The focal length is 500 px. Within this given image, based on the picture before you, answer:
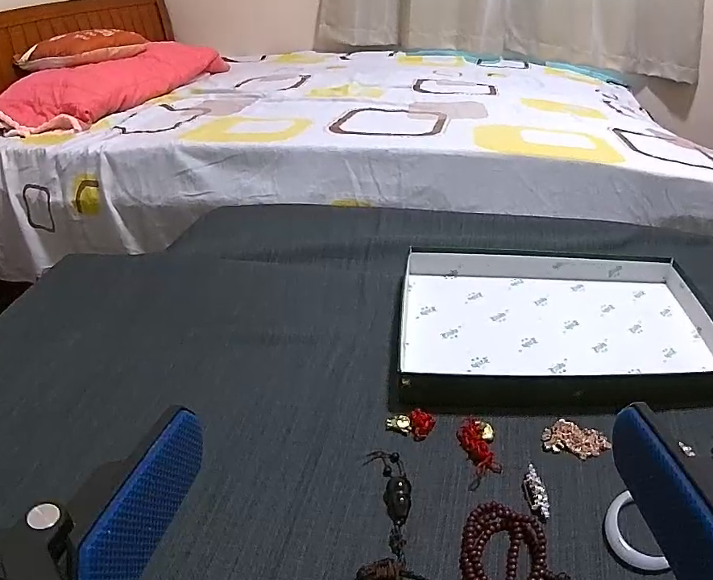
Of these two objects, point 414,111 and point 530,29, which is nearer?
point 414,111

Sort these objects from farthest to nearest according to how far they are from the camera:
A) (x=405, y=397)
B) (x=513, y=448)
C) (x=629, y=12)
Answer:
(x=629, y=12)
(x=405, y=397)
(x=513, y=448)

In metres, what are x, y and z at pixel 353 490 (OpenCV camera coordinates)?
(-0.005, 0.142, 0.333)

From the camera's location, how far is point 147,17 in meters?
1.959

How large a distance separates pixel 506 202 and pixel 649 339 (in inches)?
14.27

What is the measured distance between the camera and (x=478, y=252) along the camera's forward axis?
0.553 m

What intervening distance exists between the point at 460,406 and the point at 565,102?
1067 millimetres

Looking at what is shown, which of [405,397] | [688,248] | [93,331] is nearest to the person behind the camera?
[405,397]

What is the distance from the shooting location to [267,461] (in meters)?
0.356

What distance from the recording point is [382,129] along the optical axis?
896 mm

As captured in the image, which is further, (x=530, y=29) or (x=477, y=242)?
(x=530, y=29)

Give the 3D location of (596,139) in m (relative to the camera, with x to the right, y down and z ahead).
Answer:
(0.456, -0.289, 0.841)

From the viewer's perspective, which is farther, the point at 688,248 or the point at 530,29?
the point at 530,29

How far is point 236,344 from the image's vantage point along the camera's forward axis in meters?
0.475

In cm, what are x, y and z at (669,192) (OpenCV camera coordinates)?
(50.5, -15.7, 68.2)

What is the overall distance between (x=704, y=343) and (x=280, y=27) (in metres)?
2.172

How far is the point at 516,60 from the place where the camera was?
6.085ft

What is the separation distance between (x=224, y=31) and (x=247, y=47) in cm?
15.1

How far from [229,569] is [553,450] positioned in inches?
9.87

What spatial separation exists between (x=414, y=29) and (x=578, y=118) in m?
1.140

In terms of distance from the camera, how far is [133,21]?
186.7 centimetres

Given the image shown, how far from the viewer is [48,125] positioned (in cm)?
104.6

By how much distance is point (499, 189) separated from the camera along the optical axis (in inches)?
29.38
